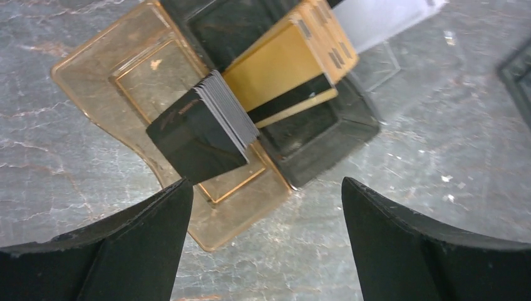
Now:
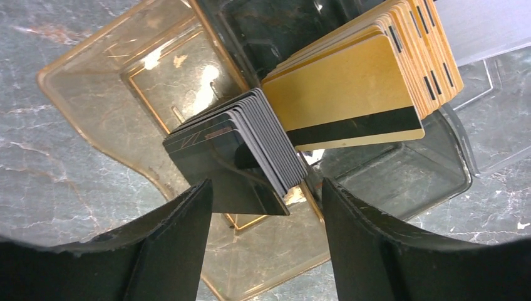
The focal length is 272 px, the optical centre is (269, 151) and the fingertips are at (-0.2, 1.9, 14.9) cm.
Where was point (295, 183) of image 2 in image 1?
[250, 140]
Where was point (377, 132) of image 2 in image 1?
[305, 98]
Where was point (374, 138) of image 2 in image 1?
[305, 103]
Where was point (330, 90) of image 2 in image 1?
[269, 72]
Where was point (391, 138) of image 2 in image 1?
[316, 100]
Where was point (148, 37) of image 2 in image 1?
[130, 47]
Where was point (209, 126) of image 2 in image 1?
[181, 103]
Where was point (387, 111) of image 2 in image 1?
[308, 81]
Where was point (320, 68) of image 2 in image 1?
[259, 56]
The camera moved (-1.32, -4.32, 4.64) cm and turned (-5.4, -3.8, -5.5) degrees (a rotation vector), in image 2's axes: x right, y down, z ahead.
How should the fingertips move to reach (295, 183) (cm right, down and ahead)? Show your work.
In image 1: (250, 140)
Lens distortion: small
Without the rotation = (250, 140) rotated by (5.4, 3.8, 5.5) degrees = (270, 113)
Parallax in y = 113 − 183 = -70 px
Pixels from centre = 113 − 151 = -38 px
Depth = (focal length × move down − pixels from centre × move ahead) / parallax = (272 × (-4.32) − (-38) × 4.64) / (-70) = (-1175.04 − (-176.32)) / (-70) = -998.72 / (-70) = 14.3 cm
Right of the camera = (x − centre x) × depth / focal length = (295 − 269) × 14.3 / 272 = 1.4 cm
Down from the camera = (y − centre y) × depth / focal length = (183 − 151) × 14.3 / 272 = 1.7 cm
From the fingertips = (right, down, depth) − fingertips = (1.4, 1.7, 14.3) − (-0.2, 1.9, 14.9) = (1.6, -0.2, -0.6) cm
Between the fingers? yes
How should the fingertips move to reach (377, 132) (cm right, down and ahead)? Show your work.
In image 1: (305, 98)
Lens distortion: small
Without the rotation = (305, 98) rotated by (5.4, 3.8, 5.5) degrees = (331, 75)
Parallax in y = 75 − 132 = -57 px
Pixels from centre = 75 − 151 = -76 px
Depth = (focal length × move down − pixels from centre × move ahead) / parallax = (272 × (-4.32) − (-76) × 4.64) / (-57) = (-1175.04 − (-352.64)) / (-57) = -822.4 / (-57) = 14.4 cm
Right of the camera = (x − centre x) × depth / focal length = (377 − 269) × 14.4 / 272 = 5.7 cm
Down from the camera = (y − centre y) × depth / focal length = (132 − 151) × 14.4 / 272 = -1.0 cm
From the fingertips = (right, down, depth) − fingertips = (5.7, -1.0, 14.4) − (-0.2, 1.9, 14.9) = (5.9, -2.9, -0.5) cm
Between the fingers? no
